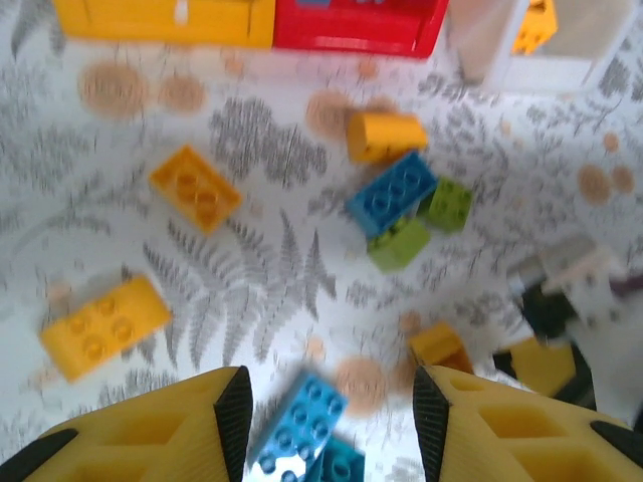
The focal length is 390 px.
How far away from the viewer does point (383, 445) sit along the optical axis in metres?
0.26

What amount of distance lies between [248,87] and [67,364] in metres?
0.20

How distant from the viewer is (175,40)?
23.7 centimetres

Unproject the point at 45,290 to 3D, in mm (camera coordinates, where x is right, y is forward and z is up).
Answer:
(-158, 219, -28)

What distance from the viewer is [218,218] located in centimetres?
23.1

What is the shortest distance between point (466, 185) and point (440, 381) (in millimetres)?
268

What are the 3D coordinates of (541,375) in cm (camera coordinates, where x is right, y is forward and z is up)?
(13.7, 24.6, -8.5)

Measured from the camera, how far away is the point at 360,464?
0.24 m

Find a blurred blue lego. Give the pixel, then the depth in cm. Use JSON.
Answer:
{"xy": [301, 422], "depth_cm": 23.1}

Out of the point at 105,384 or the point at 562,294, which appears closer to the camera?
the point at 562,294

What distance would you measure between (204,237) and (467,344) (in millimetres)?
208

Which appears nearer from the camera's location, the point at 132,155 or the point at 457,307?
the point at 132,155

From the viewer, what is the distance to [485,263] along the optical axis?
313 millimetres

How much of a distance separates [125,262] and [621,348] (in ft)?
0.82

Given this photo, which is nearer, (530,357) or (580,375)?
(580,375)

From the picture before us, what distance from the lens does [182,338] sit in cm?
23.7

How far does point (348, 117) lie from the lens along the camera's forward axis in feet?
0.97

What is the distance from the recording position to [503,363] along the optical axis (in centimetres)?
27.0
